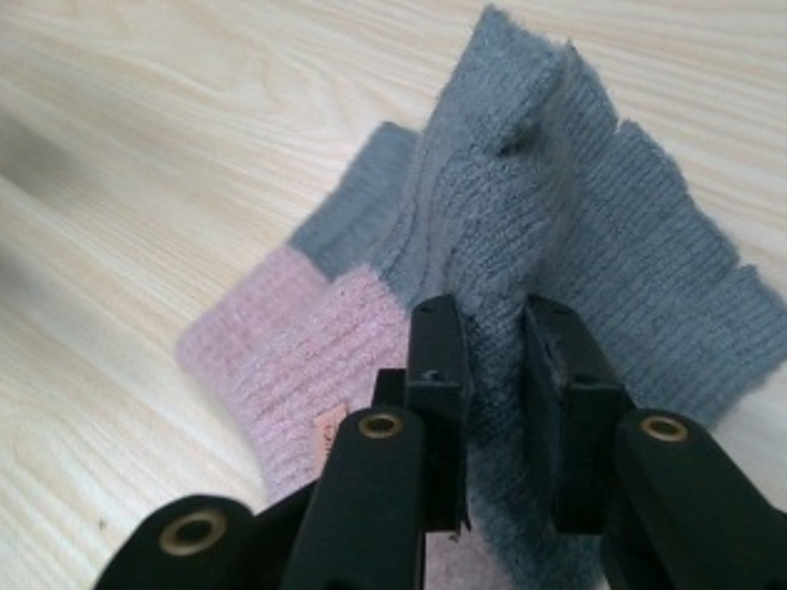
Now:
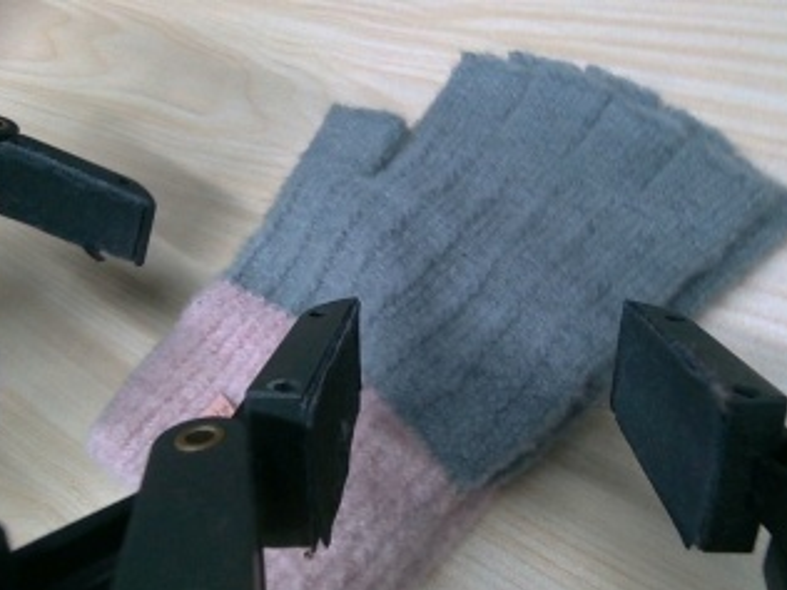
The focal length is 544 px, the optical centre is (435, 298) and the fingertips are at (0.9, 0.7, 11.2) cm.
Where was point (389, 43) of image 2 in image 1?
[394, 57]
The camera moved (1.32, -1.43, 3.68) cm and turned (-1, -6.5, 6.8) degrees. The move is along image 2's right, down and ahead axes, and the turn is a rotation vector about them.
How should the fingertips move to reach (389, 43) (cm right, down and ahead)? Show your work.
In image 1: (394, 57)
Lens distortion: small
With the camera's turn undone = (394, 57) rotated by (1, 6.5, -6.8) degrees = (427, 50)
Shift in x = 427 − 389 = 38 px
Pixels from centre = 427 − 435 = -8 px
Depth = (focal length × move right − pixels from centre × move ahead) ÷ shift = (544 × 1.32 − (-8) × 3.68) ÷ 38 = (718.08 − (-29.44)) ÷ 38 = 747.52 ÷ 38 = 19.7 cm
Right of the camera = (x − centre x) × depth ÷ focal length = (389 − 435) × 19.7 ÷ 544 = -1.7 cm
Down from the camera = (y − centre y) × depth ÷ focal length = (43 − 298) × 19.7 ÷ 544 = -9.2 cm
Offset = (right, down, depth) − fingertips = (-1.7, -9.2, 19.7) − (0.9, 0.7, 11.2) = (-2.6, -9.9, 8.5) cm
Between the fingers? no
